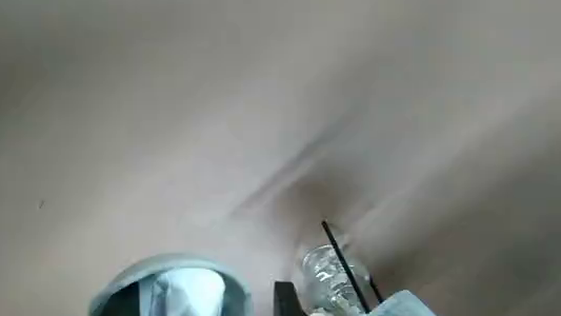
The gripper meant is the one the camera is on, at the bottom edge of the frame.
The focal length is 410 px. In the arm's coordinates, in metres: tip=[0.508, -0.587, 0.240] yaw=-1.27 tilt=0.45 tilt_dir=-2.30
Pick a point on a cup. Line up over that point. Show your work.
Cup: pixel (234, 307)
Spot straight below the gripper: (206, 302)
Offset right in the image ≈ 0.013 m
Offset up in the image ≈ -0.016 m
Image right, in the arm's axes = (cos(yaw), sin(yaw)) = (cos(-1.27), sin(-1.27)) = (0.296, -0.955)
Image up, in the arm's axes = (-sin(yaw), cos(yaw)) = (0.955, 0.296)
Move = offset right * image right + offset up * image up = 0.013 * (0.296, -0.955) + (-0.016) * (0.955, 0.296) = (-0.011, -0.017) m
Target = tip + move = (0.508, -0.587) + (-0.011, -0.017) = (0.497, -0.604) m
Distance to move = sqrt((-0.011)^2 + (-0.017)^2) = 0.02025 m
Already lined up (within 0.02 m)? 0.02025 >= 0.02, so no
